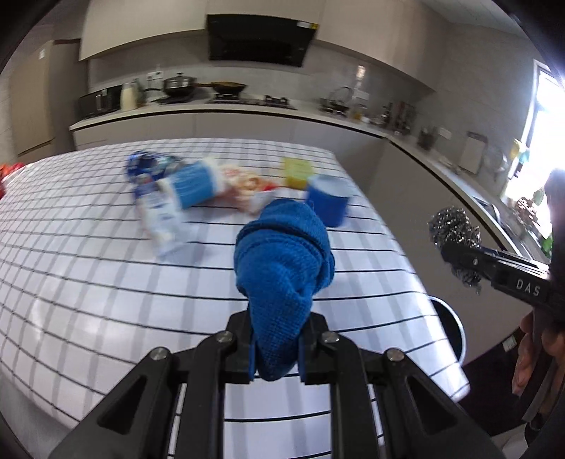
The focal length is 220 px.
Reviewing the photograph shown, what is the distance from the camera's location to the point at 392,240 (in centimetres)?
31.4

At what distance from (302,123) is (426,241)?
125.0cm

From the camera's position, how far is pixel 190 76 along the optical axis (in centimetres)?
146.4

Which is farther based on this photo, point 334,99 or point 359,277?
point 334,99

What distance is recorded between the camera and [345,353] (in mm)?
66

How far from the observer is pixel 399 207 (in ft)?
4.961

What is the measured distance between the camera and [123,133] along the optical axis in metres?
1.286

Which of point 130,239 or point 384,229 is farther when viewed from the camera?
point 384,229

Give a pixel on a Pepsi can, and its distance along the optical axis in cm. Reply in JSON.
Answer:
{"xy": [145, 164], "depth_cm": 27.8}

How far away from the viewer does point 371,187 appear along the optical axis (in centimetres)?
190.5

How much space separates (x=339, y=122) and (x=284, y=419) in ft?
5.937

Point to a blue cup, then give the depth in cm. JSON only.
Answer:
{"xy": [328, 205], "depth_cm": 28.4}

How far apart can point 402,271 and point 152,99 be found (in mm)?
2327

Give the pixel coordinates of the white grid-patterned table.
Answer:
(88, 275)

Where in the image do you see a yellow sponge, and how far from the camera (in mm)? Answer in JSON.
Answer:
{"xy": [298, 173], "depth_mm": 382}

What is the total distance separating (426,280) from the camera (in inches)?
47.78

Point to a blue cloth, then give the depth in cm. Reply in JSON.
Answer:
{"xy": [284, 261], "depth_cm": 8.7}

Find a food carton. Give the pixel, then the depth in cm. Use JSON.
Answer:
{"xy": [247, 191], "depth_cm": 29.9}

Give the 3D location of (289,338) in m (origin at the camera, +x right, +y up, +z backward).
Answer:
(0.005, -0.038, -0.078)

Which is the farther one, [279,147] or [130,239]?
[279,147]

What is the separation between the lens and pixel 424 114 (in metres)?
1.565

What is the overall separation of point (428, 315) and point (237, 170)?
35.0 cm

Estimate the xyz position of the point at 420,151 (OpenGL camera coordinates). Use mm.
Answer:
(1199, 748, -1395)
